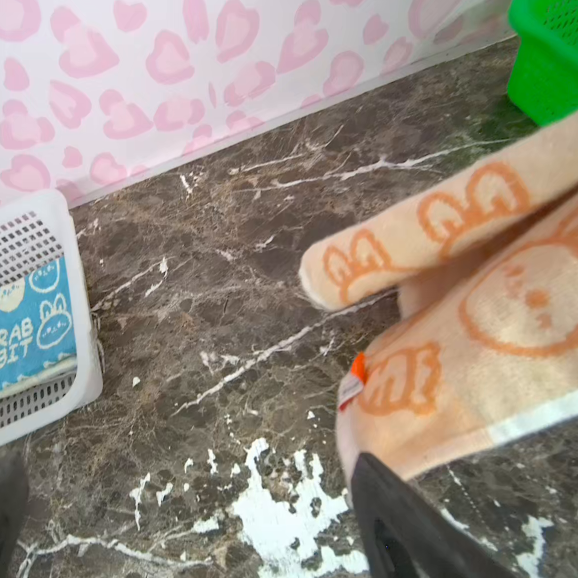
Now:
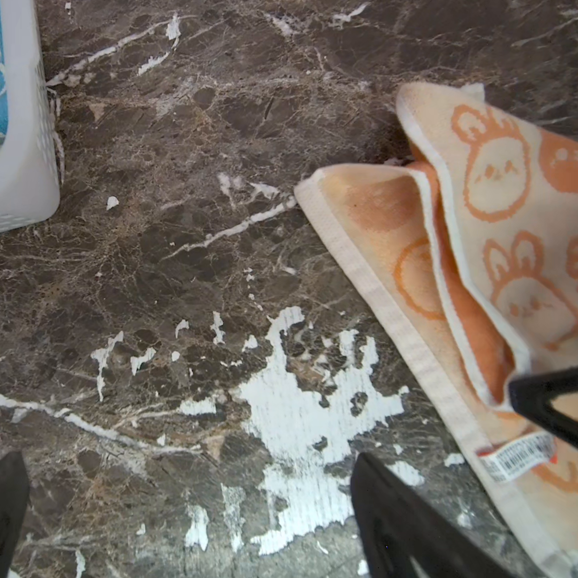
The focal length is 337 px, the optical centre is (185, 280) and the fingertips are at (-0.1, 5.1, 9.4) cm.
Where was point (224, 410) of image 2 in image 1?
[224, 525]
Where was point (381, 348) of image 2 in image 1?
[323, 461]
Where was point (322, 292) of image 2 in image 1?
[277, 425]
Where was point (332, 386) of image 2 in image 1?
[295, 495]
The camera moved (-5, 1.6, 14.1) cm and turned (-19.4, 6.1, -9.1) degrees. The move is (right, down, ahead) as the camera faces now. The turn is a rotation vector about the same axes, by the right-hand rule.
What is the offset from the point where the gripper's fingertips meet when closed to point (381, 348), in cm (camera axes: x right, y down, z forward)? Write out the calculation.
Match in image 1: (323, 461)
Lens distortion: small
Corrected for the turn = (323, 461) rotated by (19.4, -6.1, 9.1) degrees = (252, 343)
Parallax in x = 252 - 381 = -129 px
Pixels from centre = 252 - 185 = 67 px
Depth = (focal length · move right - pixels from centre · move ahead) / parallax = (337 · (-5) - 67 · 14.1) / (-129) = (-1685 - 944.7) / (-129) = -2629.7 / (-129) = 20.4 cm
Right of the camera ≈ 11.9 cm
Down from the camera ≈ 3.8 cm
From the fingertips = (right, down, depth) - fingertips = (11.9, 3.8, 20.4) - (-0.1, 5.1, 9.4) = (12.0, -1.3, 11.0) cm
Between the fingers? no
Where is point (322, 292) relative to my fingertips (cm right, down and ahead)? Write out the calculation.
Match in image 1: (277, 425)
Lens distortion: small
Corrected for the turn = (277, 425) rotated by (19.4, -6.1, 9.1) degrees = (220, 310)
Parallax in x = 220 - 322 = -102 px
Pixels from centre = 220 - 185 = 35 px
Depth = (focal length · move right - pixels from centre · move ahead) / parallax = (337 · (-5) - 35 · 14.1) / (-102) = (-1685 - 493.5) / (-102) = -2178.5 / (-102) = 21.4 cm
Right of the camera = (x - centre x) · depth / focal length = (322 - 185) · 21.4 / 337 = 8.7 cm
Down from the camera = (y - centre y) · depth / focal length = (292 - 280) · 21.4 / 337 = 0.8 cm
From the fingertips = (right, down, depth) - fingertips = (8.7, 0.8, 21.4) - (-0.1, 5.1, 9.4) = (8.8, -4.3, 12.0) cm
Between the fingers? no
